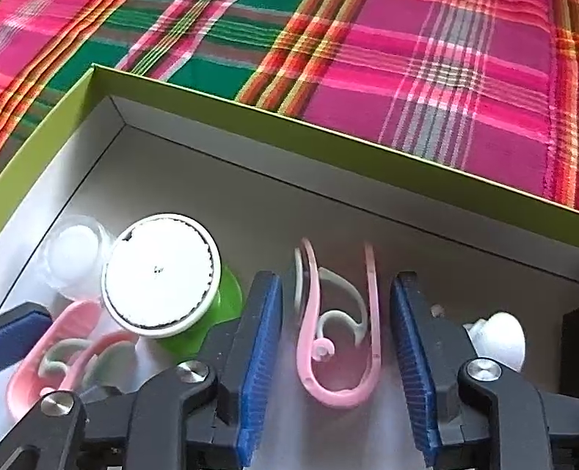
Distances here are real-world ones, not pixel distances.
Input: Give an estimate of the distance between the point at (327,30) and the point at (319,349).
Output: roughly 0.15m
Input: Which sits closer to the camera, the point at (236,287) or the point at (416,53), in this frame?
Output: The point at (236,287).
Input: how far away is the point at (327,30) from the camera in this shot
Output: It's 0.19m away.
Input: The point at (236,287) to the point at (416,53), how far?
Output: That's roughly 0.12m.
Input: Report the depth value at the point at (276,282).
Output: Depth: 0.12m.
Input: Who's closer to the camera, the point at (472,356) or the point at (319,349)?
Output: The point at (472,356), I think.
Input: does the camera sit more than 0.4m from the point at (185,185)
Return a boolean.
Output: False
